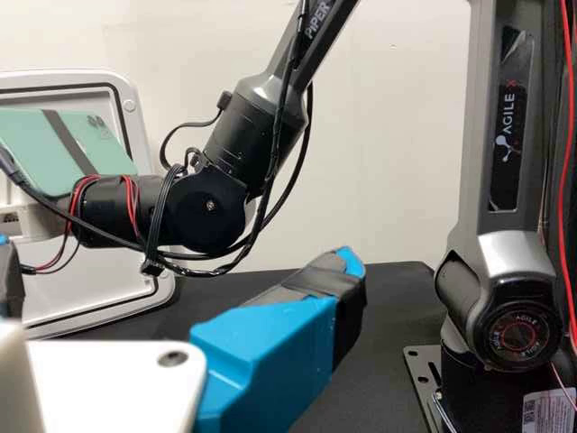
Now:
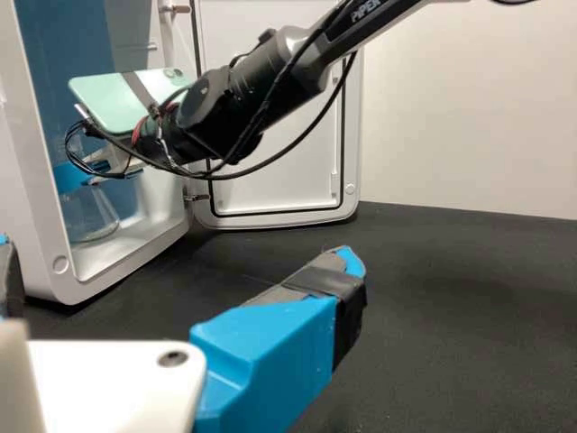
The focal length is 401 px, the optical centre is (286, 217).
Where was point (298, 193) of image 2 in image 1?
[107, 287]
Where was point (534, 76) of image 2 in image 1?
[309, 149]
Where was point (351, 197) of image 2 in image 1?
[166, 280]
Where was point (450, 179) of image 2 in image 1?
[264, 243]
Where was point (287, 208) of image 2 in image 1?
[95, 306]
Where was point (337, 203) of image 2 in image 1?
[152, 289]
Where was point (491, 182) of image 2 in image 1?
[298, 242]
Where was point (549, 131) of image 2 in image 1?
[331, 193]
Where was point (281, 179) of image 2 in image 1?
[84, 277]
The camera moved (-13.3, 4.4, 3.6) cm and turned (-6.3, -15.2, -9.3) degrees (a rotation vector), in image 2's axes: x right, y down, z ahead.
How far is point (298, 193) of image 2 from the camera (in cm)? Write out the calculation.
Match in image 1: (107, 287)
Lens distortion: small
With the camera's turn undone = (107, 287) rotated by (6.3, 15.2, 9.3) degrees = (220, 220)
Parallax in x = 220 - 298 = -78 px
Pixels from centre = 220 - 286 = -66 px
Depth = (focal length * move right - pixels from centre * move ahead) / parallax = (401 * (-13.3) - (-66) * 3.6) / (-78) = (-5333.3 - (-237.6)) / (-78) = -5095.7 / (-78) = 65.3 cm
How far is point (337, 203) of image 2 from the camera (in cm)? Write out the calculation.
Match in image 1: (152, 289)
Lens distortion: small
With the camera's turn undone = (152, 289) rotated by (6.3, 15.2, 9.3) degrees = (258, 229)
Parallax in x = 258 - 337 = -79 px
Pixels from centre = 258 - 286 = -28 px
Depth = (focal length * move right - pixels from centre * move ahead) / parallax = (401 * (-13.3) - (-28) * 3.6) / (-79) = (-5333.3 - (-100.8)) / (-79) = -5232.5 / (-79) = 66.2 cm
